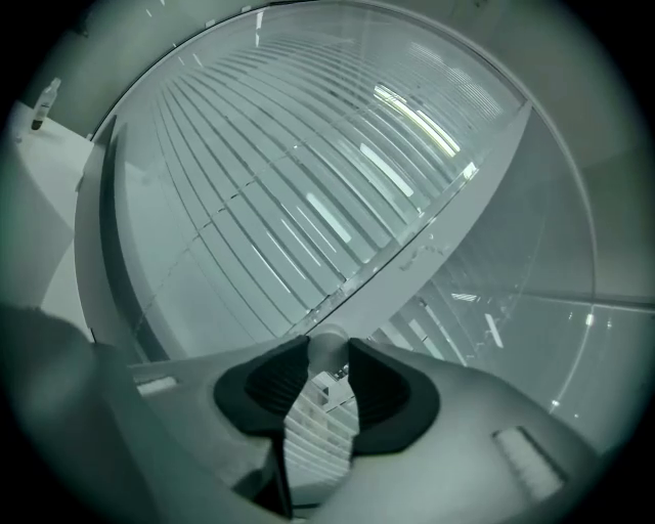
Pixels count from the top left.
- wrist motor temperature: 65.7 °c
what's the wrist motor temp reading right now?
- the wrist motor is reading 65.7 °c.
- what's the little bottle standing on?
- it's standing on a plain white surface, like a counter or ledge.
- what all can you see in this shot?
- there's a gripper with dark fingertips, a big pale panel with rows of slats or stripes, a clear curved surface and a small bottle off to the left.
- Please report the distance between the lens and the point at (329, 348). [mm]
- That's 102 mm.
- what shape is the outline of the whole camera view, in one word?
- round
